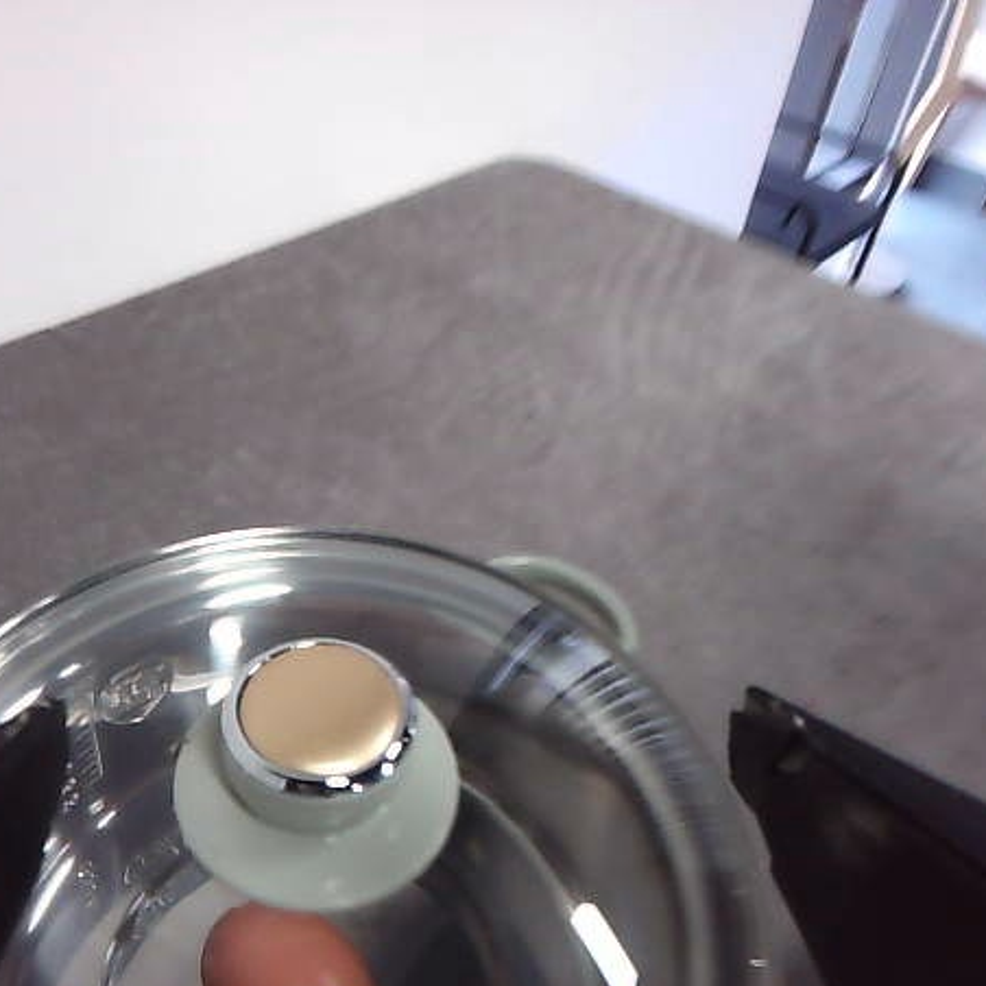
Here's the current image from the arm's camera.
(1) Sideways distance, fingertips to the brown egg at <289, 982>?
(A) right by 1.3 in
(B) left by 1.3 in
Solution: (B)
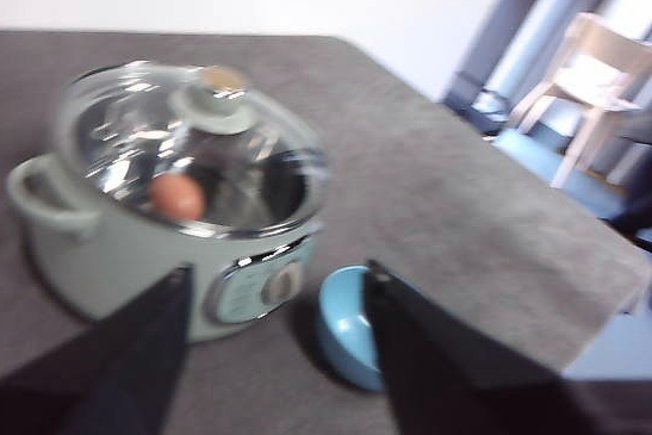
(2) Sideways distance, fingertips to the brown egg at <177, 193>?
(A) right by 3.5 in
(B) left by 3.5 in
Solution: (B)
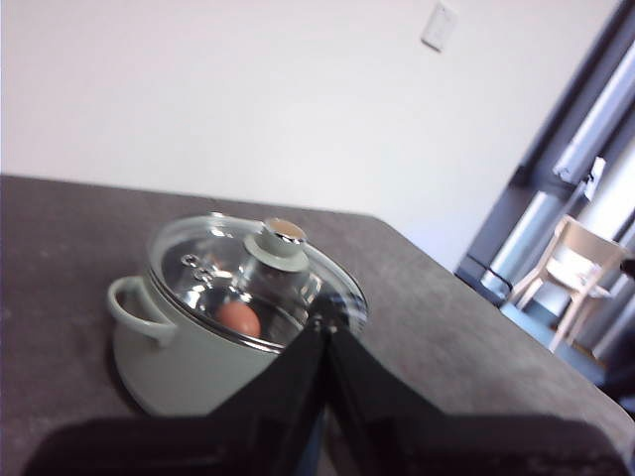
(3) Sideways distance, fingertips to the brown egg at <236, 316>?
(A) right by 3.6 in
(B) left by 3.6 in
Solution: (B)
